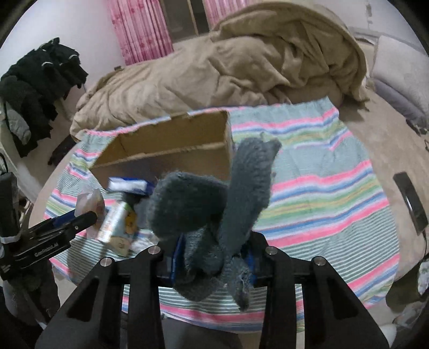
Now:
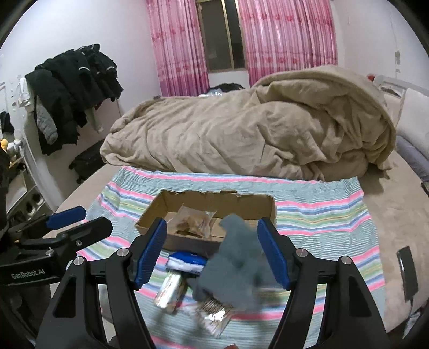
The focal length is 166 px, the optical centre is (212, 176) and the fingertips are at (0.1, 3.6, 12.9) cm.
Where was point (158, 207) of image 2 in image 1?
[116, 151]
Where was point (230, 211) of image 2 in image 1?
[185, 138]
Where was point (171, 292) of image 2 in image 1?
[115, 223]
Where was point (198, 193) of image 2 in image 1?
[150, 127]
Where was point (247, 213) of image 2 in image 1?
[204, 135]
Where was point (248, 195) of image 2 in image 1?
[200, 115]
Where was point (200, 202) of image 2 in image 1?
[154, 136]
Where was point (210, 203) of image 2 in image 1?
[163, 134]
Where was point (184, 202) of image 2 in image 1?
[140, 141]
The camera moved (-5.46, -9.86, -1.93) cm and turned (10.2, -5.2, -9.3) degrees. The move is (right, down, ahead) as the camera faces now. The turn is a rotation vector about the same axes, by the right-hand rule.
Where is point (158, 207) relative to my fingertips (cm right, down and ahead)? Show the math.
In image 1: (116, 151)
Lens distortion: too large to triangulate
Estimated depth ≈ 36.6 cm
Right of the camera ≈ -12.3 cm
Down from the camera ≈ 7.3 cm
From the fingertips = (right, down, depth) - fingertips = (-12.3, 7.3, 36.6) - (0.1, 3.6, 12.9) = (-12.4, 3.7, 23.7) cm
Would closing now pinch that exact spot? no
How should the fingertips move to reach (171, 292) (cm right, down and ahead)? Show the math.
In image 1: (115, 223)
Lens distortion: too large to triangulate
Estimated depth ≈ 19.0 cm
Right of the camera ≈ -5.8 cm
Down from the camera ≈ 16.7 cm
From the fingertips = (right, down, depth) - fingertips = (-5.8, 16.7, 19.0) - (0.1, 3.6, 12.9) = (-5.9, 13.1, 6.1) cm
Would closing now pinch that exact spot? no
